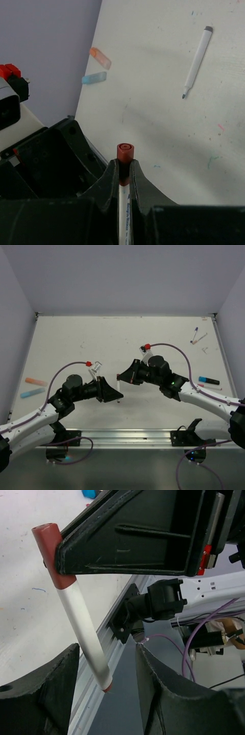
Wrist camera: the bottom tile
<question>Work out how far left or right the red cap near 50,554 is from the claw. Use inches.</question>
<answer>1.0 left</answer>
